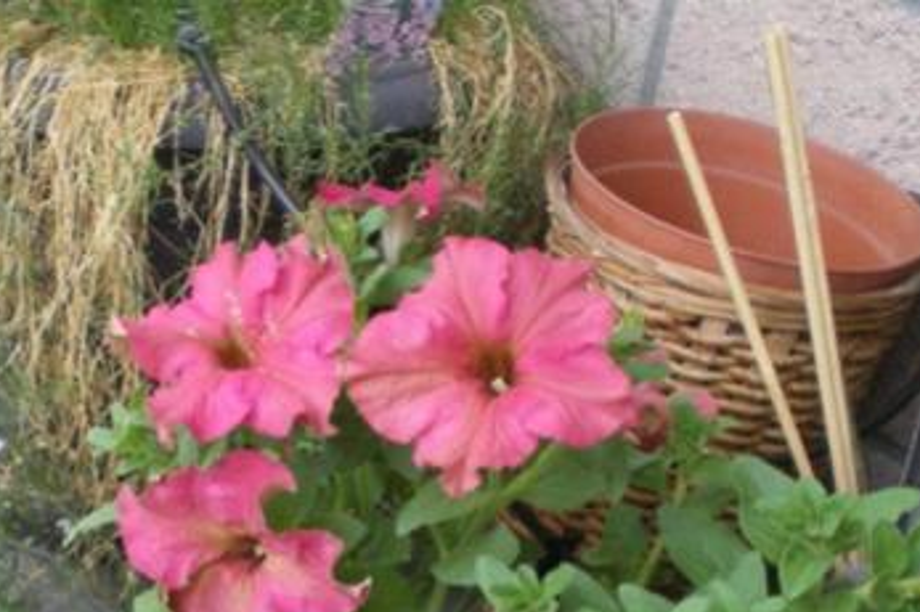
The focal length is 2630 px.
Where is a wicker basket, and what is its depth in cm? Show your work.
Pixel: (722, 337)
Edges: (550, 247), (865, 388)
Apparent size = sqrt((865 - 550)**2 + (388 - 247)**2) = 345 px
Real size ~ 17.7 cm
Distance from the camera = focal length * real size / apparent size = 2630 * 17.7 / 345 = 134.9 cm
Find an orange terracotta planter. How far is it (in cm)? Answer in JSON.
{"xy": [743, 200], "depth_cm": 145.2}
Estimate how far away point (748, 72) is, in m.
1.507
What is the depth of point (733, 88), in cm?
152.4
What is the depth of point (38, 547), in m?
1.672
